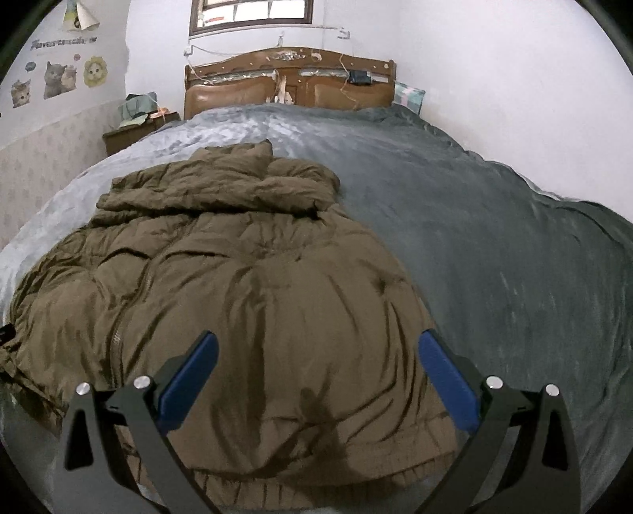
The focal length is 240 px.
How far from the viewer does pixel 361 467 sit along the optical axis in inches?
4.13

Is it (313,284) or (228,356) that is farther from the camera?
(313,284)

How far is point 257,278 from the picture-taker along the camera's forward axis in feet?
0.677

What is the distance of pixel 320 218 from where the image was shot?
1.065 feet

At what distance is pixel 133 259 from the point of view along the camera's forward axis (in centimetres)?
21.4

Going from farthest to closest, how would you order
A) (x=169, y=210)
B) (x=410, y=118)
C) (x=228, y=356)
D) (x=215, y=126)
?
(x=410, y=118) → (x=215, y=126) → (x=169, y=210) → (x=228, y=356)

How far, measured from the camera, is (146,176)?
1.215 feet

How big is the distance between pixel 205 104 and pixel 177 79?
45.5 centimetres

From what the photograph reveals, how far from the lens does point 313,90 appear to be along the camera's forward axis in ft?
5.123

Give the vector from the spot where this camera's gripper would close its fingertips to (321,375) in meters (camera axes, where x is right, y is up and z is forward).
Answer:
(0.002, -0.038, 0.017)

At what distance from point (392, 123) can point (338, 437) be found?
5.012 feet

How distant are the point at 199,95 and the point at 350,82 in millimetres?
1255

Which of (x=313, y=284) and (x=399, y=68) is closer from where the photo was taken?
(x=313, y=284)

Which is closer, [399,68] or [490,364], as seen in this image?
[490,364]

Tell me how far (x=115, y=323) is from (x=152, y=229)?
0.555ft

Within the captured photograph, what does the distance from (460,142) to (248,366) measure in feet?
4.491

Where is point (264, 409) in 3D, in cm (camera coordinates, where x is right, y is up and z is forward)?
(-3.3, -9.5, 13.1)

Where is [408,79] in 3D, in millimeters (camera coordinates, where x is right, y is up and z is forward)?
(696, 1377, 1376)

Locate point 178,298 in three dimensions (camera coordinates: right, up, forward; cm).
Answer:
(-10.7, -2.9, 16.5)

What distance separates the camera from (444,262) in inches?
11.47

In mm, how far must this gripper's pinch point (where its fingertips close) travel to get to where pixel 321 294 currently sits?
64

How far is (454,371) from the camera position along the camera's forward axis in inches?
2.89

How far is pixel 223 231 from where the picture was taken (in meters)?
0.290

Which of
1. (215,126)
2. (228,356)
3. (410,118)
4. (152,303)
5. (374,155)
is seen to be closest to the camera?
(228,356)

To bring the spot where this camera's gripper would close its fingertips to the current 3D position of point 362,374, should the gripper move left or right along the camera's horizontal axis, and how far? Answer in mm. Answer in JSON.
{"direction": "right", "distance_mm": 28}

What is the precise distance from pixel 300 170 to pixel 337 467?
0.425m

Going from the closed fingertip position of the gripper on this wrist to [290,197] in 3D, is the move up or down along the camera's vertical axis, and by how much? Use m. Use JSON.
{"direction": "up", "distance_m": 0.124}
